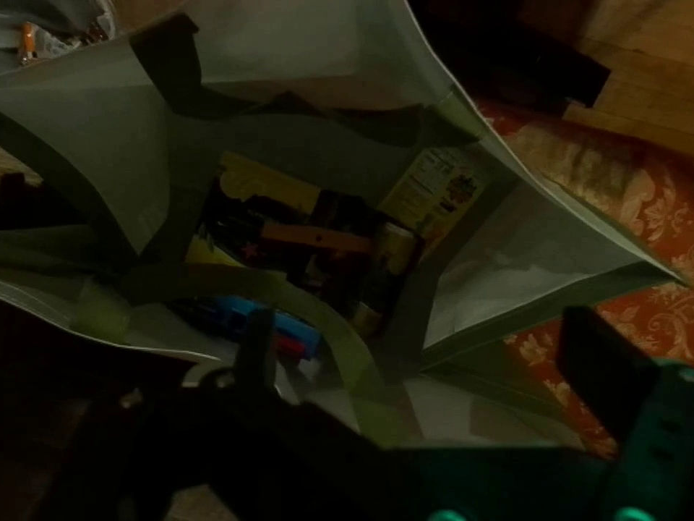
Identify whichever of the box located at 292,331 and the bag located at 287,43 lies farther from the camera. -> The box.
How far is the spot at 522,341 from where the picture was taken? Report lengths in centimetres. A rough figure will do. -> Around 78 cm.
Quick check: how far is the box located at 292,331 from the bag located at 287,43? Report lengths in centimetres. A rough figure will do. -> Around 33 cm.
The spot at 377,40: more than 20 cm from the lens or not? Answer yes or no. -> Yes.
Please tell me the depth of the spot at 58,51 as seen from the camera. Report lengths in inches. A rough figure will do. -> Around 41 in.
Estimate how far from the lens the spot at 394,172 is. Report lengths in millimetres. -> Around 685 mm.
